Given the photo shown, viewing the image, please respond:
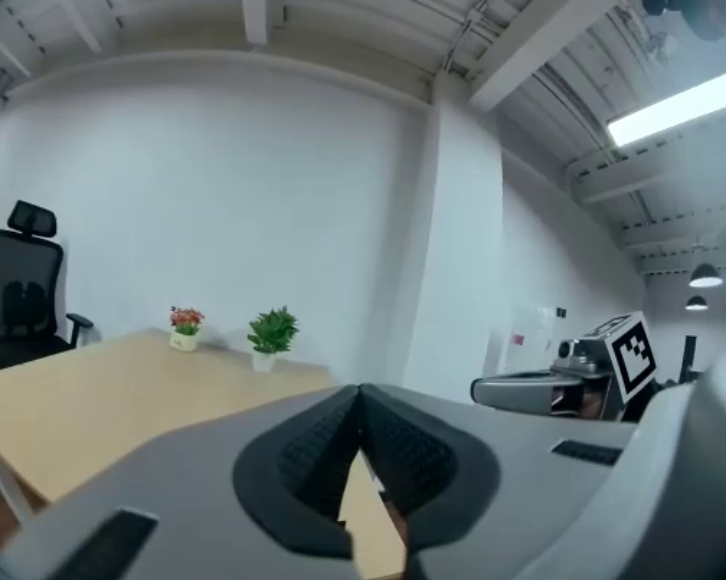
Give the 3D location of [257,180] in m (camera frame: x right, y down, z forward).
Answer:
(-0.847, -0.865, 1.509)

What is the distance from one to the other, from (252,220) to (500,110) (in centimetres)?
308.6

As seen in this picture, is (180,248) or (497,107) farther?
(497,107)

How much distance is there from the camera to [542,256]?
2383 millimetres

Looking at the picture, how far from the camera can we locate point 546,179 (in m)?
2.268

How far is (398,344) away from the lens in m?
1.705

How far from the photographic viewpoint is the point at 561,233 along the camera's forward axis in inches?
98.87

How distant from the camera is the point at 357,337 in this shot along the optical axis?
1.785 metres

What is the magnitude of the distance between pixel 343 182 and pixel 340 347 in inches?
54.57

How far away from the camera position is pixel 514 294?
2.222 m

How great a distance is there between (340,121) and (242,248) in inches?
56.27

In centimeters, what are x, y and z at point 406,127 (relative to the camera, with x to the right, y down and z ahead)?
(44.8, -165.0, 185.0)

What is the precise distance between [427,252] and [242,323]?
148.5 cm

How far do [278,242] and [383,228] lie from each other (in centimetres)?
87.9

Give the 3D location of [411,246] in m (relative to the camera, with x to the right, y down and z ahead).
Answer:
(0.410, -0.366, 1.792)

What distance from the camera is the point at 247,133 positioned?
4.744 ft

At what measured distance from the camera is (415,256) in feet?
5.621

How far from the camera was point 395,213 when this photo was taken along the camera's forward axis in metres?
1.842

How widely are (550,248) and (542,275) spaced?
468 mm
